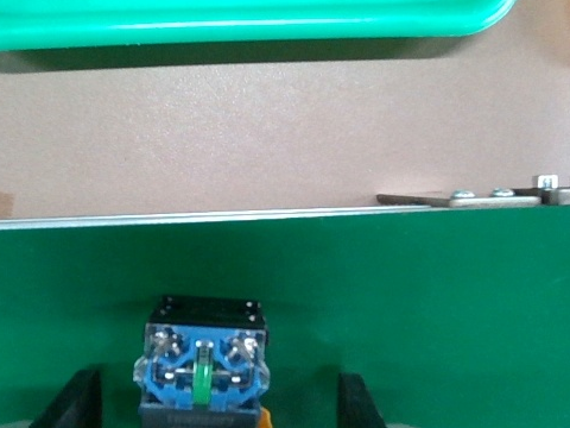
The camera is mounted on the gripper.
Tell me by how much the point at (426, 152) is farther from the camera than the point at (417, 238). Approx. 73 millimetres.
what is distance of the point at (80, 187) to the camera Approx. 207 millimetres.
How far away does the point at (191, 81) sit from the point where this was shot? Approx. 209 millimetres.
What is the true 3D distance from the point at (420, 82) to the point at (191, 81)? Approx. 108 millimetres.
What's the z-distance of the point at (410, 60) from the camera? Approx. 221 millimetres.
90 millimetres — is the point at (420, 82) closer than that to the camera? Nope.
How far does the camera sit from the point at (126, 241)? Approx. 141 millimetres.
